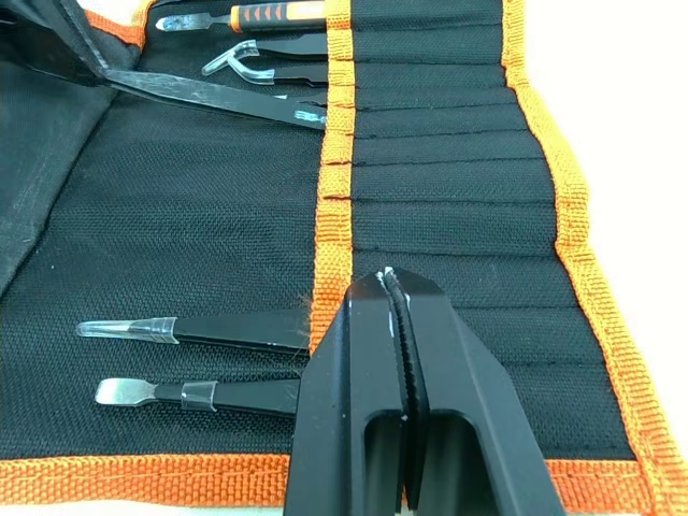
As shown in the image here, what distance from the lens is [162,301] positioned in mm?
111

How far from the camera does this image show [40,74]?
14.1cm

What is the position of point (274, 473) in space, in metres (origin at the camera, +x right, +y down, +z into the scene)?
(-0.014, 0.047, 0.090)

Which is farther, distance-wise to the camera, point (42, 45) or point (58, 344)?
point (42, 45)

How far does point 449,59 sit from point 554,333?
4.46 inches

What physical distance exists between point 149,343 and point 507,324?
0.089 m

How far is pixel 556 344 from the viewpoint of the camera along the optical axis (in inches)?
3.94

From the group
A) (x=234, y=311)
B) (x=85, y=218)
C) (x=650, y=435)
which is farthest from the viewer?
(x=85, y=218)

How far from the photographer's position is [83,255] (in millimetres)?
123

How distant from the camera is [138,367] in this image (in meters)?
0.102

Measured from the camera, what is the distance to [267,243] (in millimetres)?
118

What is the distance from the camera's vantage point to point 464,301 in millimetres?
109

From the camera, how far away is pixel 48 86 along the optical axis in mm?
142

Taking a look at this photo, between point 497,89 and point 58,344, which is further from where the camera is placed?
point 497,89

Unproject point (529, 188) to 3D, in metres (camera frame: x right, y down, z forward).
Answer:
(0.056, -0.020, 0.123)

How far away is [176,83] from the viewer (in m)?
0.149

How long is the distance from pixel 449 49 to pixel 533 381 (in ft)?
0.424

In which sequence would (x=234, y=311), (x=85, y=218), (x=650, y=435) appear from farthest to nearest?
(x=85, y=218), (x=234, y=311), (x=650, y=435)

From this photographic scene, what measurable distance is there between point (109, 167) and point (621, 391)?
0.531ft

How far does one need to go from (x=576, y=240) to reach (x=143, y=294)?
0.385ft

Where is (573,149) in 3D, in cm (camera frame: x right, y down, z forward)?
(7.3, -3.3, 13.0)

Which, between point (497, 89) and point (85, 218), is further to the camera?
point (497, 89)

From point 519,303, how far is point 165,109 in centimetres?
14.1
